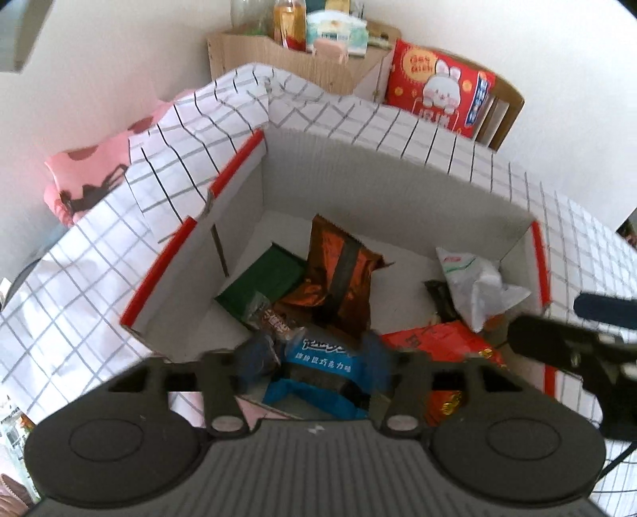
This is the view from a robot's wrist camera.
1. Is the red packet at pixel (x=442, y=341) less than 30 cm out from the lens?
Yes.
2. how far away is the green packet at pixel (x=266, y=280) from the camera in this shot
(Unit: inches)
~10.7 in.
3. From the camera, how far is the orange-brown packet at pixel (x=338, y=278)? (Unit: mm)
~235 mm.
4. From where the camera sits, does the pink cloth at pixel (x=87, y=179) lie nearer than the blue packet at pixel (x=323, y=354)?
No.
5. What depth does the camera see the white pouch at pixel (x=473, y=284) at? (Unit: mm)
~196 mm.
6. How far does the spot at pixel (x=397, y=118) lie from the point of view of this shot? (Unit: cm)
~47.1 cm.
